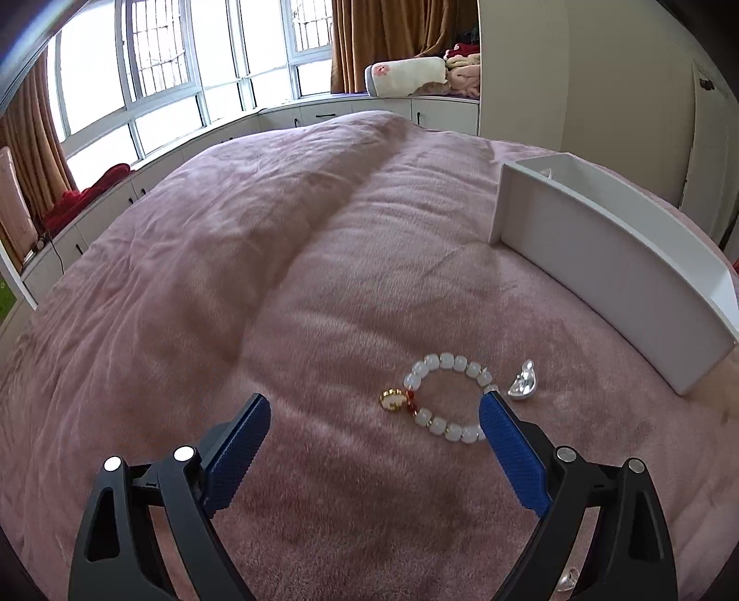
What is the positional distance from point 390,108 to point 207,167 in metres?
1.169

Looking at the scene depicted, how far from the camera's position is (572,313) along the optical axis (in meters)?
0.217

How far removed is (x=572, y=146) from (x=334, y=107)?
4.428 feet

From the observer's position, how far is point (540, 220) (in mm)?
231

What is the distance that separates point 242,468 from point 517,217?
307 millimetres

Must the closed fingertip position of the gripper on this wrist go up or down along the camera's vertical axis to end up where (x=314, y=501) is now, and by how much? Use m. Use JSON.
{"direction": "down", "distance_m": 0.066}

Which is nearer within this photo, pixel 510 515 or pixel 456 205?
pixel 510 515

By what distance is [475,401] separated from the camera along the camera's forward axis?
172mm

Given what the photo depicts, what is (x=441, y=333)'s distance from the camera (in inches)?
7.89

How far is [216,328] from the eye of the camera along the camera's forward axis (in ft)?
0.662

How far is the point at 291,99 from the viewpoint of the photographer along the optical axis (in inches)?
73.14

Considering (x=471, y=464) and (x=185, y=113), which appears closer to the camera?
(x=471, y=464)

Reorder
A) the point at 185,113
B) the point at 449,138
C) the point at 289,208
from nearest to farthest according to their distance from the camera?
the point at 289,208 < the point at 449,138 < the point at 185,113

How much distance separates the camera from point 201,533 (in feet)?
0.127

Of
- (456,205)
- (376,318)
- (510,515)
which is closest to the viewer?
(510,515)

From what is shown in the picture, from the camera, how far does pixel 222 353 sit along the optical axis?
0.193m

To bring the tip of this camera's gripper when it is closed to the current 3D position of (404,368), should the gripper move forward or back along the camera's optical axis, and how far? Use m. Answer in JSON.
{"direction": "forward", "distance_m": 0.053}

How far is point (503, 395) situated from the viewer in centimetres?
17.4

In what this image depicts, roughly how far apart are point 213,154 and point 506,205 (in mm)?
901

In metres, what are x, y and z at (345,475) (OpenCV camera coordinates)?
(-0.015, 0.087, 0.140)

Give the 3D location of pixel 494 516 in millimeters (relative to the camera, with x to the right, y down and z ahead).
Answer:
(72, 116, 125)

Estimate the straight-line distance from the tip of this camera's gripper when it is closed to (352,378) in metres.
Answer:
0.049

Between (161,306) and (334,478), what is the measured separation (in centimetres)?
20.3

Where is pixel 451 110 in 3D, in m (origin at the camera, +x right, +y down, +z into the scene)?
(0.424, -1.113, 1.172)

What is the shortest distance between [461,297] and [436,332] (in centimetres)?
4.3

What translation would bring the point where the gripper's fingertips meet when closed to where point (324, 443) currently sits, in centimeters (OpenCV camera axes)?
(-2.7, 3.6, 2.0)
